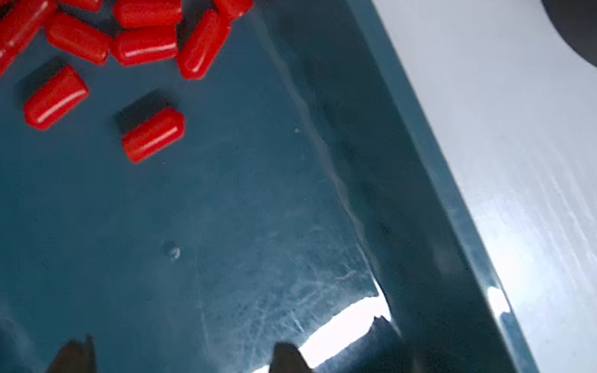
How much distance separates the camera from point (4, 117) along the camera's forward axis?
16.6 cm

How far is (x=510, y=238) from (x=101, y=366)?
166 millimetres

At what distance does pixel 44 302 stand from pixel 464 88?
0.176 meters

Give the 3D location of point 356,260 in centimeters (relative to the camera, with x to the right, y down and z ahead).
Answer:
(1.9, 2.5, 21.5)

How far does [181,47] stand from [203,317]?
0.323 ft

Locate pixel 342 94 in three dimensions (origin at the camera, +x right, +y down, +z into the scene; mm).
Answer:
(12, -27, 160)

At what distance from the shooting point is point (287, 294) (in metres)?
0.213

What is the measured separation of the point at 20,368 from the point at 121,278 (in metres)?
0.050

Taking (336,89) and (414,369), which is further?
(414,369)

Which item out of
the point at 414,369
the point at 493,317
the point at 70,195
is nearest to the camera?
the point at 493,317

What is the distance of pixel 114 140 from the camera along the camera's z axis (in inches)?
7.05

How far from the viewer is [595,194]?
0.765ft

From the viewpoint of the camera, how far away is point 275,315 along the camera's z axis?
0.214 m

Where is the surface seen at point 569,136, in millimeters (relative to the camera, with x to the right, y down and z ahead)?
(99, -21, 224)

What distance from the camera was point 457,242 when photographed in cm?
14.8

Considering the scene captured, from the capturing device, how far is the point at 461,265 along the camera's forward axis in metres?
0.153

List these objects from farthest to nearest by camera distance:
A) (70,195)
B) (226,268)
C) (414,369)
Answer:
(414,369), (226,268), (70,195)

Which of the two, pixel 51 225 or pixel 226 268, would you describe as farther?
pixel 226 268

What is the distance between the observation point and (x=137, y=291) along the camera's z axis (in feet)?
0.651

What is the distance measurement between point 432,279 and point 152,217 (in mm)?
95

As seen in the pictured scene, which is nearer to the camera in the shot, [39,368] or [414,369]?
[39,368]

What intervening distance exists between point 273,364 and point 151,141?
10.0 centimetres

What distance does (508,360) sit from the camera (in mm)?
161
